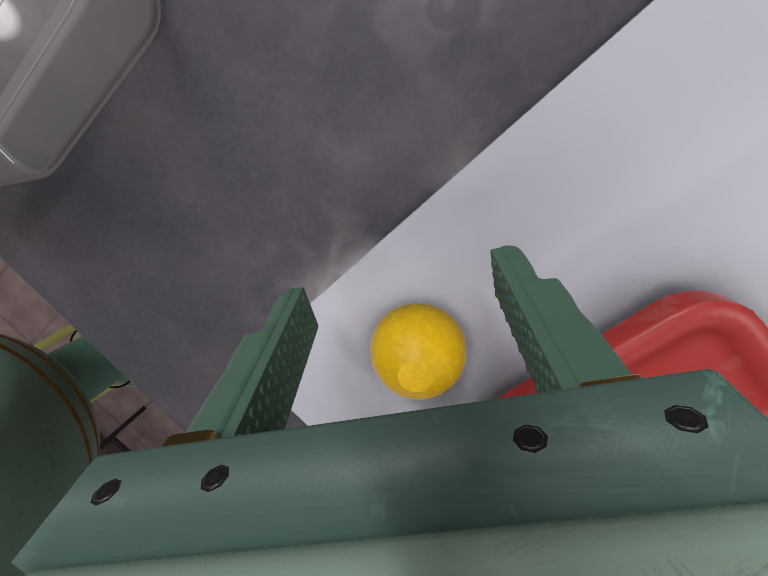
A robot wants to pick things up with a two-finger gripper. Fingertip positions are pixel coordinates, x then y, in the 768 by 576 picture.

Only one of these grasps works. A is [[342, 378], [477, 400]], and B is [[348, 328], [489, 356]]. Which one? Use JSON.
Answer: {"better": "B", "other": "slips"}

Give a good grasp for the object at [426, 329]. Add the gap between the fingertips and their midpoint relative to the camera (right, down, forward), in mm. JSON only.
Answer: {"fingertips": [[353, 334], [483, 353]], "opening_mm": 78, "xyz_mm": [20, 33, 228]}

